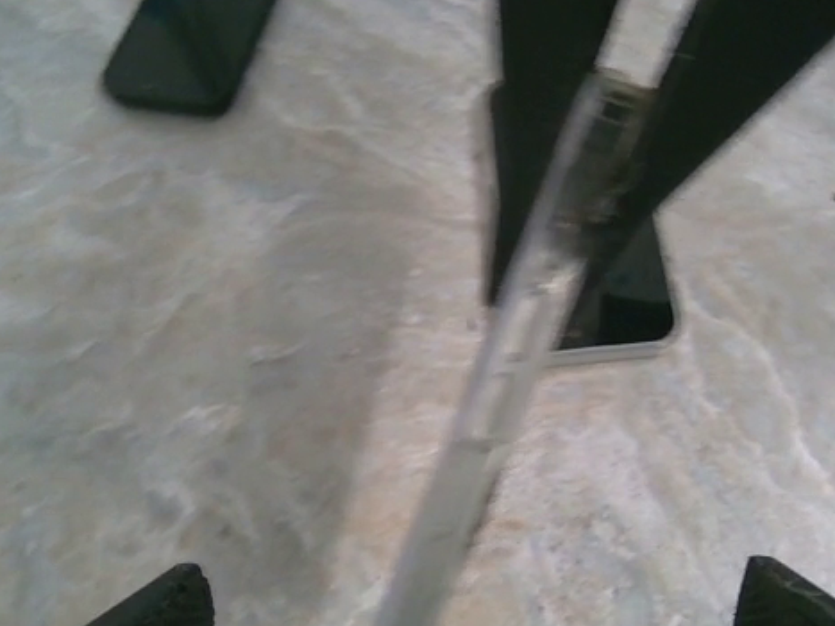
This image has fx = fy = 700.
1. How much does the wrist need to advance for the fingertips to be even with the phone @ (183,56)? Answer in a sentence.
Along where the gripper points, the separation between its tips and the phone @ (183,56) is 33.2 centimetres.
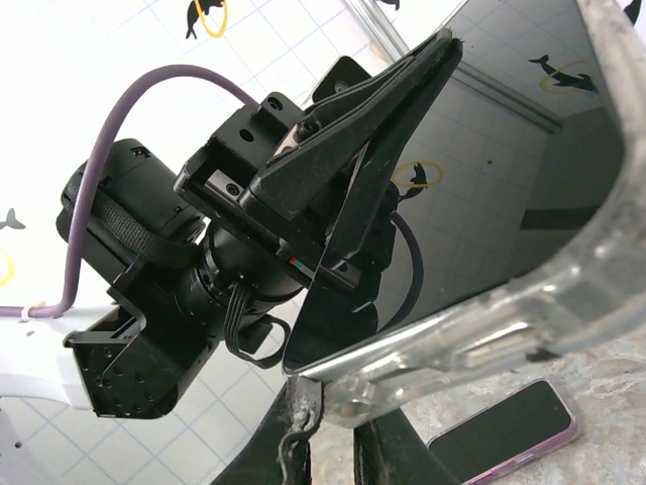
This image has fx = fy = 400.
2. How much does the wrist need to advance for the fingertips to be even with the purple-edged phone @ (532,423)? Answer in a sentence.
Along where the gripper points, the separation between its tips and the purple-edged phone @ (532,423) is 18.7 centimetres.
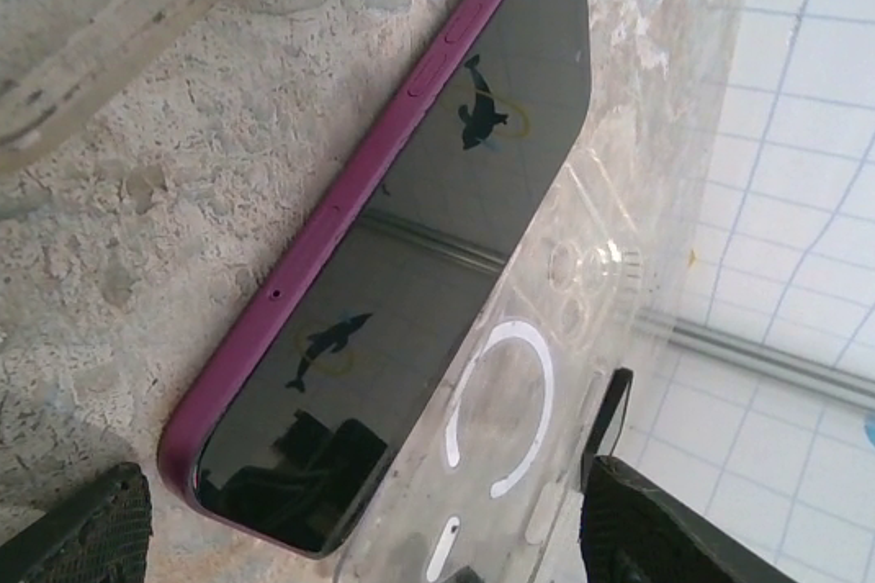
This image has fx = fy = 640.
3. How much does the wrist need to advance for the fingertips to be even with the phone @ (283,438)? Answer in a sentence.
Along where the gripper points, the separation between its tips and the phone @ (283,438) is 1.7 centimetres.
